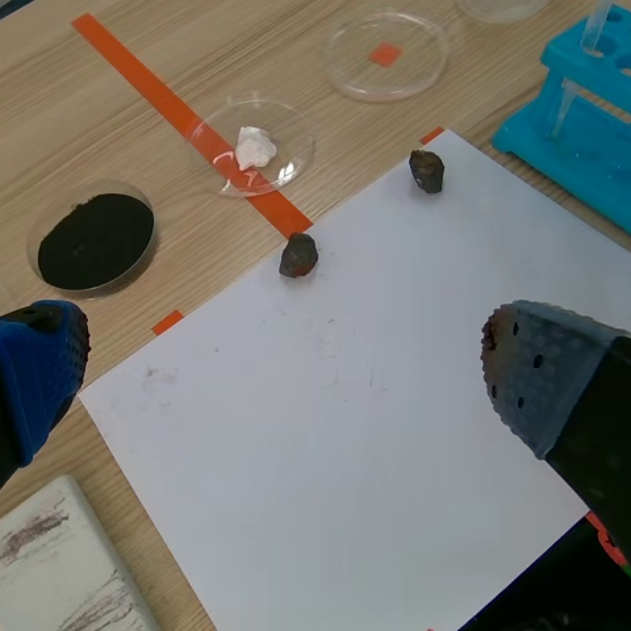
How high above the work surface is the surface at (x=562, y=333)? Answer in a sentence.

Measured up from the work surface, the surface at (x=562, y=333) is at 18.7 centimetres.

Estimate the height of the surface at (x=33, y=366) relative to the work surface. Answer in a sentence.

Measured up from the work surface, the surface at (x=33, y=366) is at 19.1 centimetres.

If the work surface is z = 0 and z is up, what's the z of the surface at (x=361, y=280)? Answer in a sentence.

The surface at (x=361, y=280) is 0.0 centimetres above the work surface.

